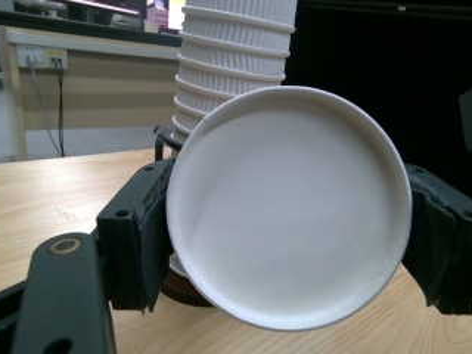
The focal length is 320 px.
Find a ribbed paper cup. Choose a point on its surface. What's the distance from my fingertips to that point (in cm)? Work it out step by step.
Where the fingertips would meet: pixel (273, 198), depth ≈ 11.4 cm
Ribbed paper cup: pixel (223, 25), depth ≈ 19.3 cm
Ahead = object depth − fingertip depth = 19.3 − 11.4 = 7.9 cm
Right of the fingertips ≈ -2.3 cm
Down from the fingertips ≈ -9.9 cm
Total distance = √(ahead² + right² + down²) = √(7.9² + (-2.3)² + (-9.9)²) = 12.9 cm
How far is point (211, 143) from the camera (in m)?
0.092
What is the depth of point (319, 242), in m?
0.092
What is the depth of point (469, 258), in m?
0.074
